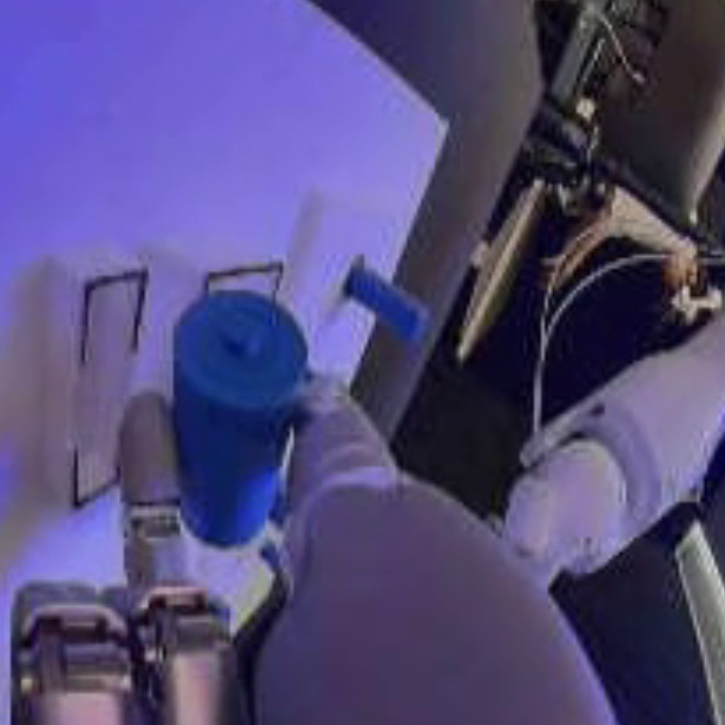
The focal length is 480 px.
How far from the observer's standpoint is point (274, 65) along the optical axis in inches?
5.47

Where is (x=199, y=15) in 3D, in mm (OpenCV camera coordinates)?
(-35, -70, 106)

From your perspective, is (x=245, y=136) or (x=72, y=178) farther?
(x=245, y=136)

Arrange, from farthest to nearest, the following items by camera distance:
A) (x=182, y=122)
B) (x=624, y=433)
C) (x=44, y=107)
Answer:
1. (x=624, y=433)
2. (x=182, y=122)
3. (x=44, y=107)

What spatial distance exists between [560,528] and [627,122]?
4.490 feet

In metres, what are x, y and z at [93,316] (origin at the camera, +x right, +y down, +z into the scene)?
(-0.058, -0.011, 0.095)

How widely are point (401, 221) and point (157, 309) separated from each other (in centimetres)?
21.7

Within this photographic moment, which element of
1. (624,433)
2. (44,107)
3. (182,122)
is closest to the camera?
(44,107)

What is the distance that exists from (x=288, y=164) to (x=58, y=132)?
91 millimetres

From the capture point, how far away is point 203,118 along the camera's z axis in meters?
0.121

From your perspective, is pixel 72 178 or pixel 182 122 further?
pixel 182 122

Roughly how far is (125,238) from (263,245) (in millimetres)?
66

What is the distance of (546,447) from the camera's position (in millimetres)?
415

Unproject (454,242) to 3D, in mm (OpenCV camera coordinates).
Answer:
(99, -104, 519)

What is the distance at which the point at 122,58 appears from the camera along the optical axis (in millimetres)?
91

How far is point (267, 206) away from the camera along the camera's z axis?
165 millimetres

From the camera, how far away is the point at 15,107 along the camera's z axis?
0.238ft

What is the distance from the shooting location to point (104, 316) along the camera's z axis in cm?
9.8

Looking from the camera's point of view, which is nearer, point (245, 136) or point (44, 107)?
point (44, 107)

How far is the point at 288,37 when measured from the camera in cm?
14.0

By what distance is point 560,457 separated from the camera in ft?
1.270

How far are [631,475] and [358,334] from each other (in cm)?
25.9

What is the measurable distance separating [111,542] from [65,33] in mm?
135
